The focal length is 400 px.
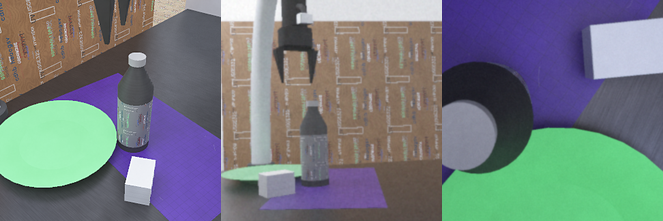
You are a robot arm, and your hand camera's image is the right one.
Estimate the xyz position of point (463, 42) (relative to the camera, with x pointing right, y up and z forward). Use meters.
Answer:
(-0.082, 0.063, 0.364)

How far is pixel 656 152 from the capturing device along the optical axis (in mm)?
388

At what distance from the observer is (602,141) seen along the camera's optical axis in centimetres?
36.3

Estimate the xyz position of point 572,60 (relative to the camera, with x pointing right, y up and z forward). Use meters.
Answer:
(0.018, 0.045, 0.373)

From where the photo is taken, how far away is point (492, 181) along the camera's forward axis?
1.210ft

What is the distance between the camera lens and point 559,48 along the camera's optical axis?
0.371 m

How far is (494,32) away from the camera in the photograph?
0.365 m

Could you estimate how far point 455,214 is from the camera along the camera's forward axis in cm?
36.7

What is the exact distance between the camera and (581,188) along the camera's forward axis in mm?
383

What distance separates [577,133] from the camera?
1.183 feet

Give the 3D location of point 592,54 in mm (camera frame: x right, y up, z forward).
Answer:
(32, 45, 328)

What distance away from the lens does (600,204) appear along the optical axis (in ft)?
1.265
